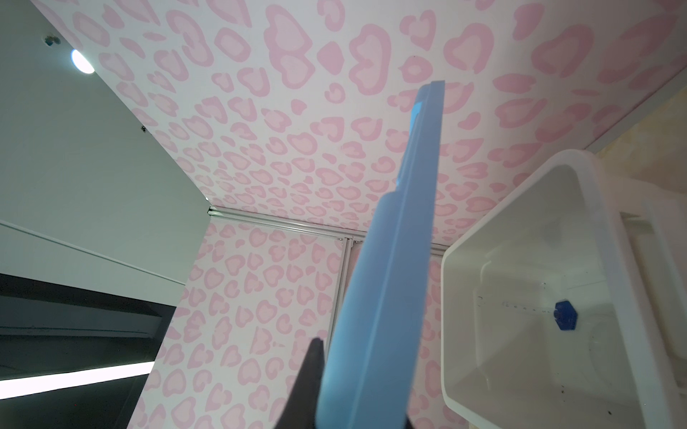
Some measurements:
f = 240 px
**Question:** Tell me if the spot at pixel 506,255 is beyond 40 inches from the camera.
**Answer:** no

**Question:** Range to the blue-based cylinder at pixel 564,315 in inches? Write numbers in words.
**Answer:** fifteen inches

**Question:** Tell which is farther away: the spot at pixel 541,40 or the spot at pixel 223,212.
**Answer:** the spot at pixel 223,212

**Question:** Can you see whether the spot at pixel 192,328 or the spot at pixel 283,109 is farther from the camera?
**Answer:** the spot at pixel 192,328

**Question:** Which one is more distant from the lens: the spot at pixel 63,258 or the spot at pixel 96,55?
**Answer:** the spot at pixel 63,258

**Question:** Any idea how far the blue-based cylinder at pixel 564,315 is from the spot at pixel 223,212 in inches? Write numbers in words.
**Answer:** thirty-nine inches

**Question:** Estimate, in the real 3D scene, the distance from the spot at pixel 541,40 to the spot at pixel 192,328. Answer in inches. Write numbers in words.
**Answer:** forty-two inches

